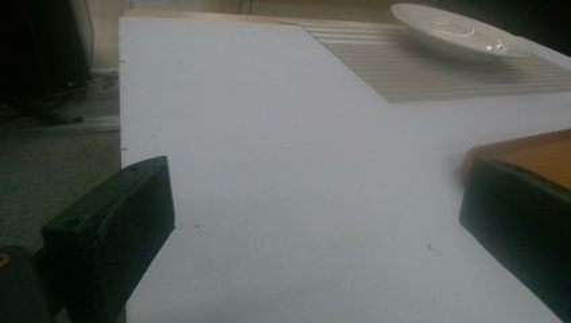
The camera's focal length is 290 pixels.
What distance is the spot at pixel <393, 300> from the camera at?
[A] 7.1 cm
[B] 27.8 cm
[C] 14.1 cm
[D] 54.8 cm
C
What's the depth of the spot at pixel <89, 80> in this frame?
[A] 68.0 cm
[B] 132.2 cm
B
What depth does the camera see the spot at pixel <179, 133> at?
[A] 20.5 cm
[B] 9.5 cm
A
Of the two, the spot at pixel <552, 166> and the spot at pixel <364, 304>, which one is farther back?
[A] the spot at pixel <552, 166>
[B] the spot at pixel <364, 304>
A
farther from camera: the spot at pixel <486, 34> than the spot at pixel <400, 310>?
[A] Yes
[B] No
A
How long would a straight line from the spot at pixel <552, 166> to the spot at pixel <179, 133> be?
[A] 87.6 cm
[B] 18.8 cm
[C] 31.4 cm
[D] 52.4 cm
C
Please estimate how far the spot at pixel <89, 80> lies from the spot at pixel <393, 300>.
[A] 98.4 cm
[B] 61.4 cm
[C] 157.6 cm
C
